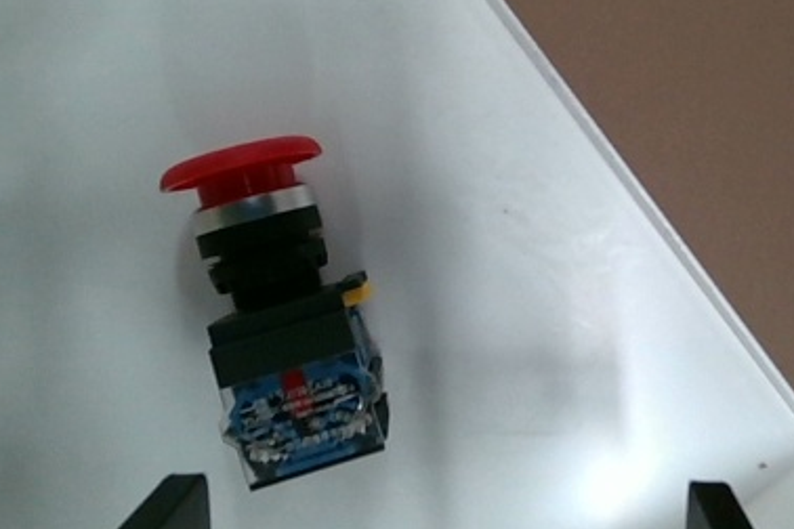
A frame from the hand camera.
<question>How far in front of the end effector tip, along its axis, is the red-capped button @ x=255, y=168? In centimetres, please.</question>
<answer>3.6 centimetres</answer>
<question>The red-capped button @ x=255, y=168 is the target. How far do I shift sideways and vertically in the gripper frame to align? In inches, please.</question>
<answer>left 1.9 inches / up 2.5 inches</answer>
